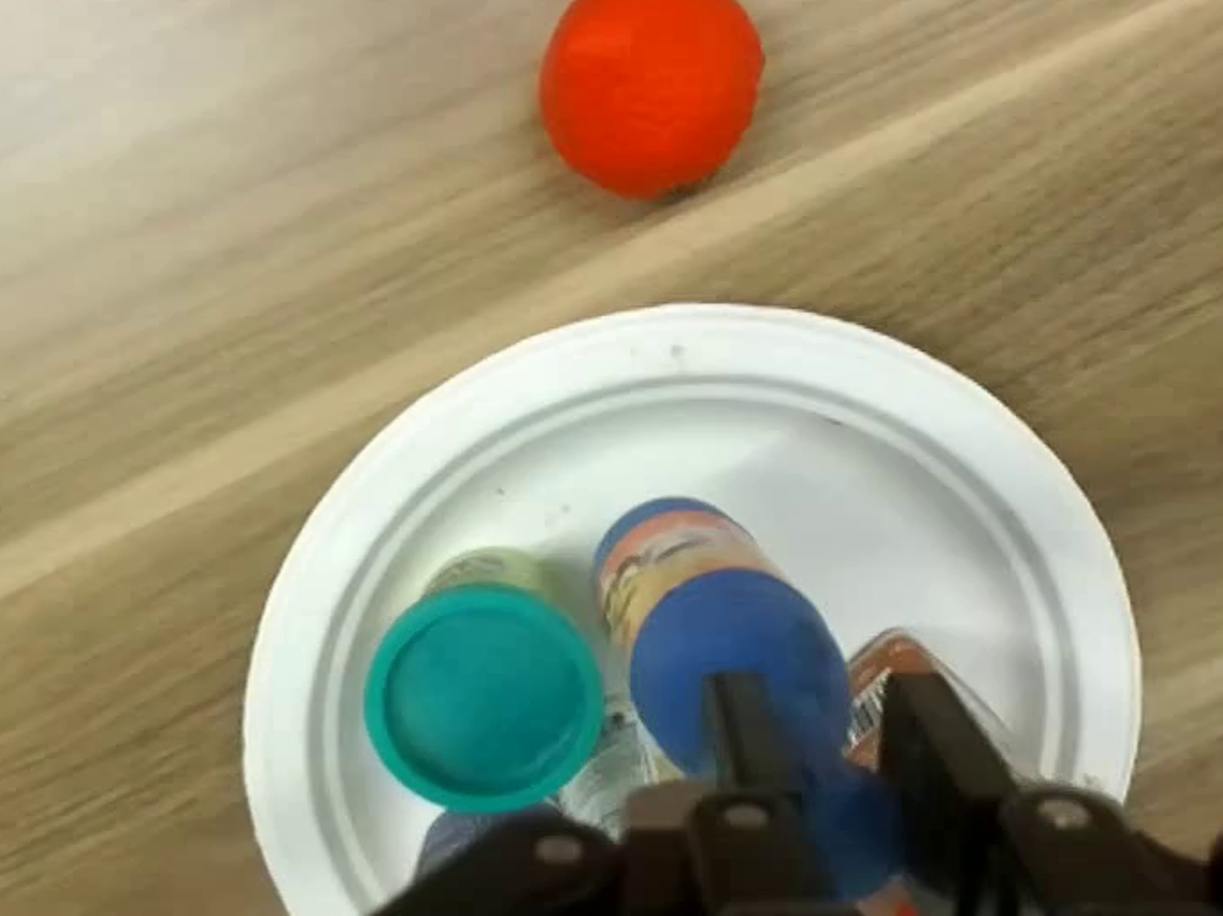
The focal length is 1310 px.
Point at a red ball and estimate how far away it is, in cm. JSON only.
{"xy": [652, 77], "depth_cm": 24.9}
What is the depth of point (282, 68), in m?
0.29
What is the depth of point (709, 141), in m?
0.26
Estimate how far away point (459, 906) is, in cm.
11.1
